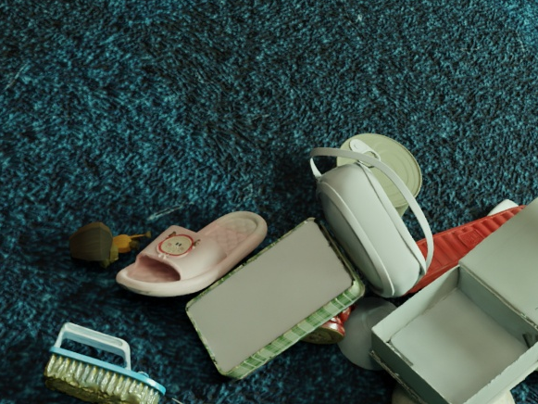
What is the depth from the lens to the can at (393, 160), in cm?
123.4
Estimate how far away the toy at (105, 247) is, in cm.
106.3
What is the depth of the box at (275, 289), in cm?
104.8
